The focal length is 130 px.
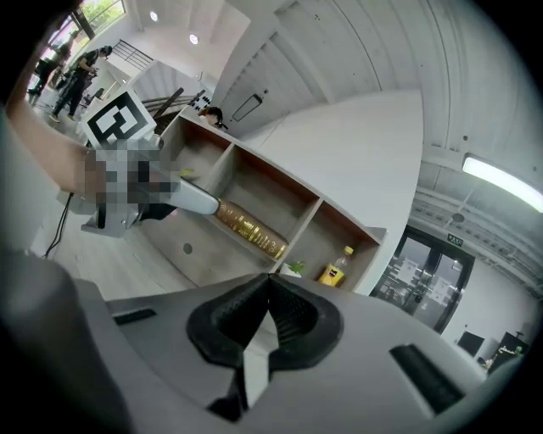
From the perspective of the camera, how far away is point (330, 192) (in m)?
0.699

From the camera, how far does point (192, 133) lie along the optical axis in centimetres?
47.1

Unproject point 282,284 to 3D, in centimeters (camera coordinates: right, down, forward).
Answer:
(0.7, 5.2, 8.8)

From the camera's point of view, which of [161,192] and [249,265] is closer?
[161,192]

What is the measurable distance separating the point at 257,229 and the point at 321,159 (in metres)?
0.819

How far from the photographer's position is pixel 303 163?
99.3 cm

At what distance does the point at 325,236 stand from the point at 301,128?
142.4cm

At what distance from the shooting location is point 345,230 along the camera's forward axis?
44.4 cm

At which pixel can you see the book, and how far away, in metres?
(250, 228), 0.309 metres

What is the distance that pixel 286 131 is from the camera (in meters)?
1.572

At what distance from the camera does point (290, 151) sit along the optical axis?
1222mm

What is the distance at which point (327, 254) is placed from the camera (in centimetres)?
45.4

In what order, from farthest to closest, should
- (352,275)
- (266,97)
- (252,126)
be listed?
(252,126) > (266,97) > (352,275)

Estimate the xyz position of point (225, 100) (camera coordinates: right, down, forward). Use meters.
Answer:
(-1.111, -2.685, 2.336)

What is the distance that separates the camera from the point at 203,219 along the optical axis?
47.4 centimetres

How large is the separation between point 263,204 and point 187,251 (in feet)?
1.218

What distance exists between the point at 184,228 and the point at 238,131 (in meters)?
3.929

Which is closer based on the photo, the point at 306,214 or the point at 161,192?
the point at 161,192
